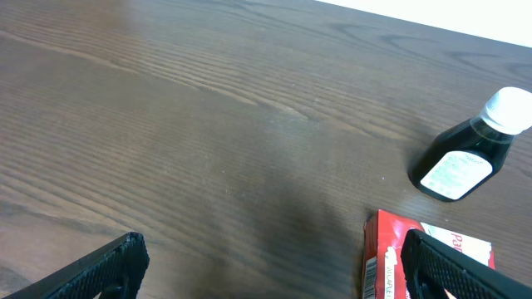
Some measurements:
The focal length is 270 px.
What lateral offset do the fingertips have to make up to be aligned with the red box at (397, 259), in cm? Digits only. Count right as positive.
+4.2

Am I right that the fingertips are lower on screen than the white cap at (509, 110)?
Yep

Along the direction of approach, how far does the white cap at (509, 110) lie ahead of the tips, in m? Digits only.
0.110

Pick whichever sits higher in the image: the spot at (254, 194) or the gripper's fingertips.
The spot at (254, 194)

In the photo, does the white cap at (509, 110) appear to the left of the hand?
Nope

